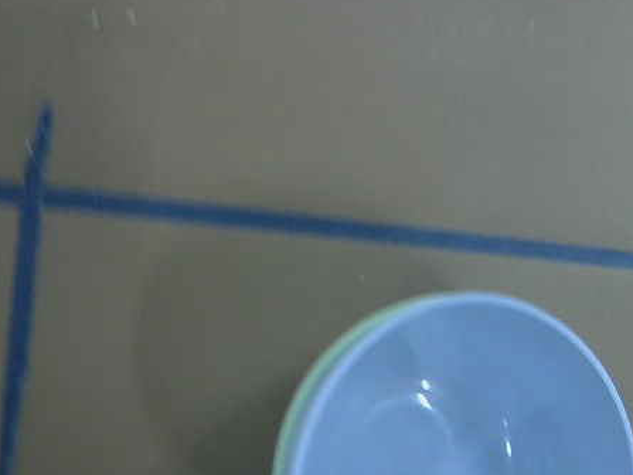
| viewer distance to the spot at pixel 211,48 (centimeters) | 33.4 |
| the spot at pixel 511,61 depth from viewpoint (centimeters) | 36.7 |
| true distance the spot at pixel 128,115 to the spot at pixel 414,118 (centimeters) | 14.7 |
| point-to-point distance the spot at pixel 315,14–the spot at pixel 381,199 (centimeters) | 10.3 |
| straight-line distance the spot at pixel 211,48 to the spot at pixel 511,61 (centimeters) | 16.6 |
